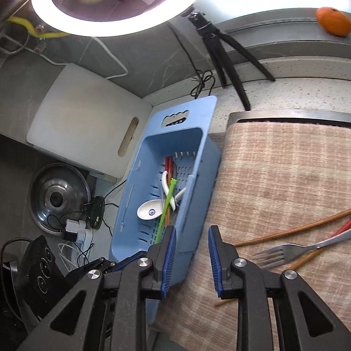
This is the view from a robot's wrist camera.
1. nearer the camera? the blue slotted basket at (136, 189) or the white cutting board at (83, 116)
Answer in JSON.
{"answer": "blue slotted basket"}
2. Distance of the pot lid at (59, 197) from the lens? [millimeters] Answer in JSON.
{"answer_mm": 547}
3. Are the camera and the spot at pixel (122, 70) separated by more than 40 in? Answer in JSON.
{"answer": false}
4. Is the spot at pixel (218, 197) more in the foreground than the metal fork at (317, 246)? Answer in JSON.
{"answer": false}
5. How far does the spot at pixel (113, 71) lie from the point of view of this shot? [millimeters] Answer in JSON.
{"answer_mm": 409}
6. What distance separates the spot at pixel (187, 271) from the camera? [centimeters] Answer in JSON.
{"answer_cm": 23.3}
